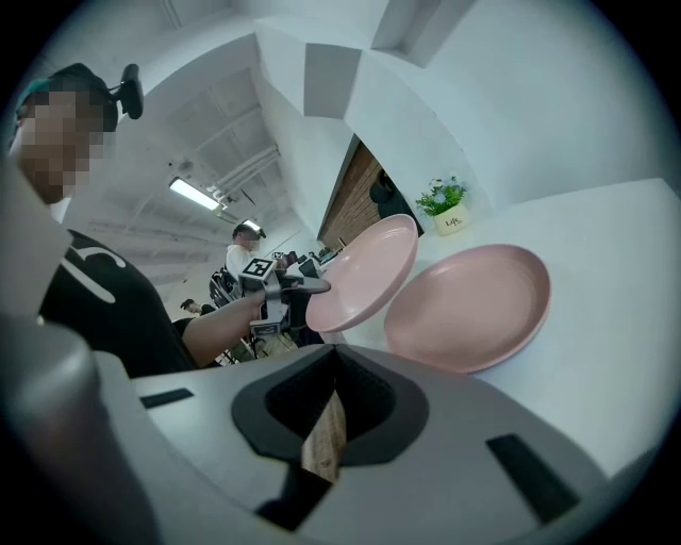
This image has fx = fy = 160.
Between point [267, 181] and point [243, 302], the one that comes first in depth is point [243, 302].
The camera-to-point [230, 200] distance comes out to 264 centimeters.
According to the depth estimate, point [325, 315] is 30 centimeters from the camera.
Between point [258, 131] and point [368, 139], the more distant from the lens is point [258, 131].
